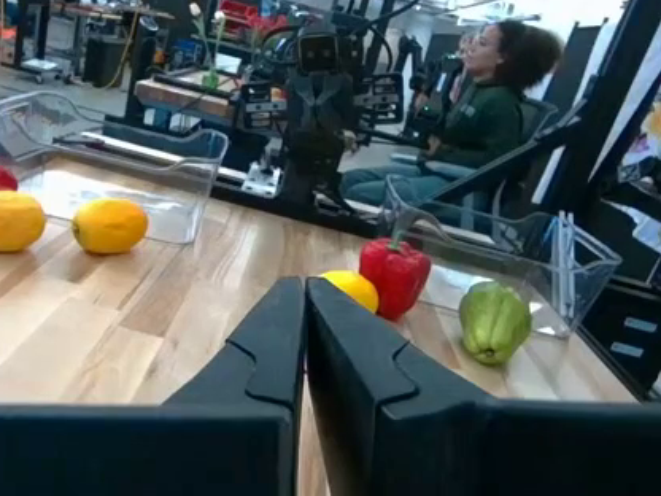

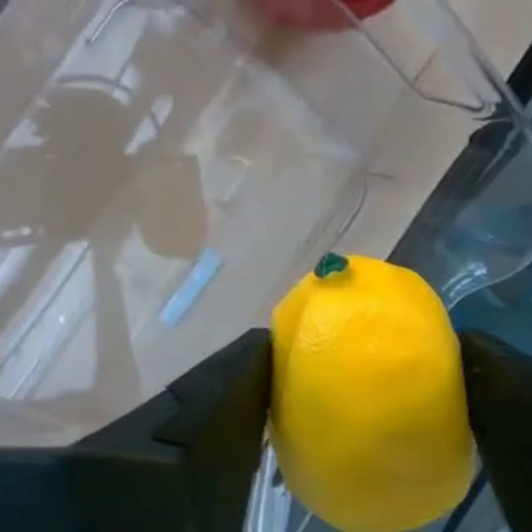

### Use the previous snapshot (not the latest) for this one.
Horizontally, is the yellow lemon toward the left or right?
left

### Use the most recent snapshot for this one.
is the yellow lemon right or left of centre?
right

